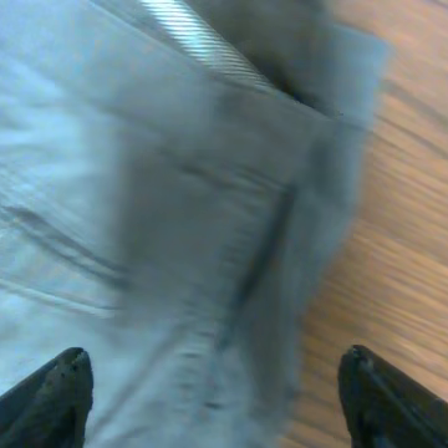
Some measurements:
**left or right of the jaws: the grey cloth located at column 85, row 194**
I'd say left.

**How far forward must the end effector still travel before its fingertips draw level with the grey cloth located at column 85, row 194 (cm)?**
Estimated 9.9 centimeters.

